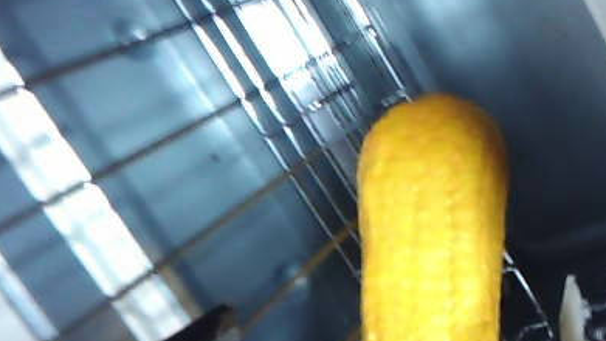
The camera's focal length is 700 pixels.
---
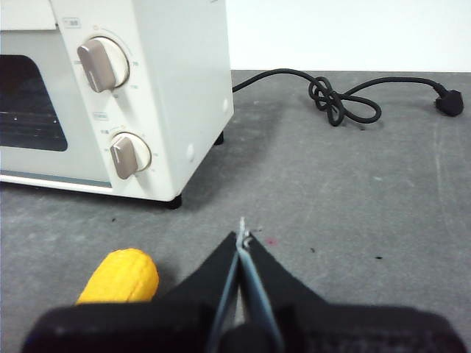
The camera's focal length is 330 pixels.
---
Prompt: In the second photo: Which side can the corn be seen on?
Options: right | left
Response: left

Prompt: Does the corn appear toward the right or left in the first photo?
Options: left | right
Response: right

